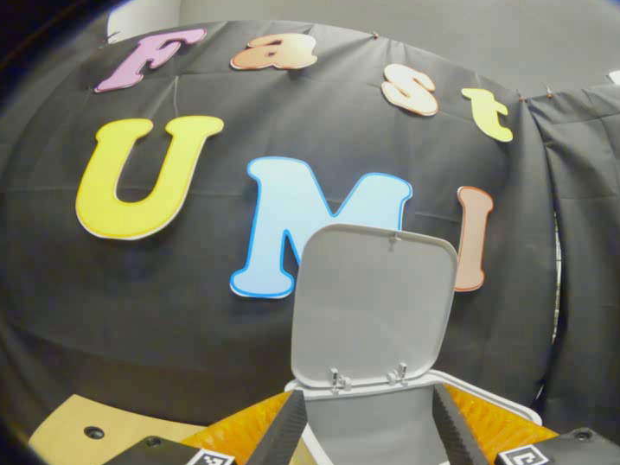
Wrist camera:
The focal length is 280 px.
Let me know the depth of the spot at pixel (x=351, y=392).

29 centimetres.

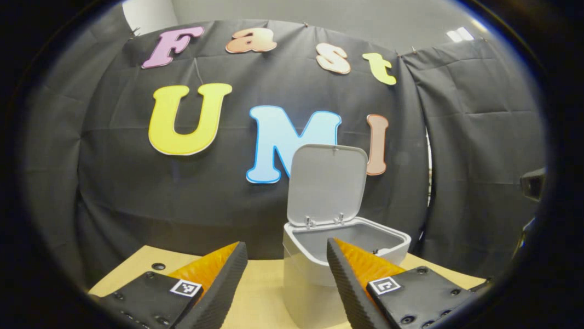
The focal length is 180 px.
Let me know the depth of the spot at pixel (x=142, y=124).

58 centimetres.

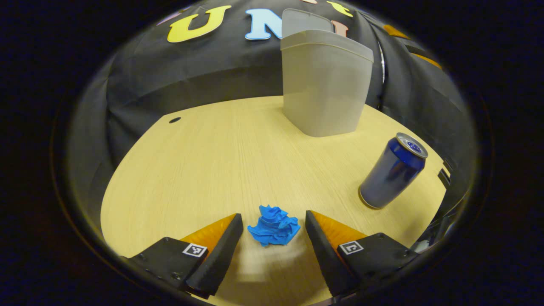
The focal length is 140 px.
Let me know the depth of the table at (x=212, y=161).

27 centimetres.

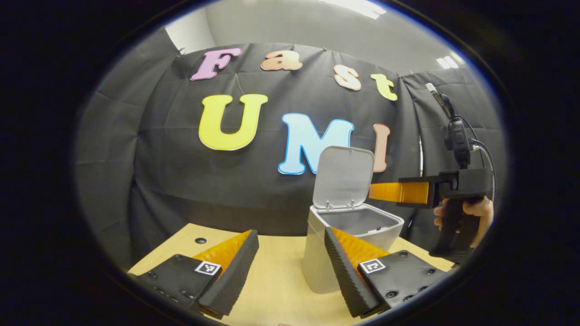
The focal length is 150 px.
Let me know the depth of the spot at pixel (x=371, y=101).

78 centimetres.

